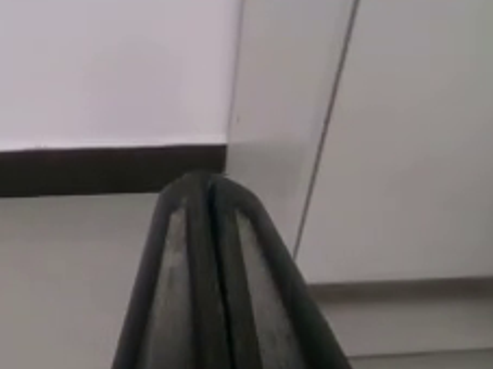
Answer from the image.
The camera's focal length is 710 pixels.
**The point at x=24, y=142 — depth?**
66.8 centimetres

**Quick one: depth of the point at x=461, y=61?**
42.9 centimetres

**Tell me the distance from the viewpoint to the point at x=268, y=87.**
54.2 centimetres

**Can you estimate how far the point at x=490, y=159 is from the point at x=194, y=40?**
27.8 centimetres

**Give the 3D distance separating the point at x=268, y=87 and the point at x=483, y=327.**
31.0 centimetres

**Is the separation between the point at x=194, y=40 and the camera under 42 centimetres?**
nope

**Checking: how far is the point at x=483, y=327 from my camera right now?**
67.0 centimetres

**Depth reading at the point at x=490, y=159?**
49.2 centimetres

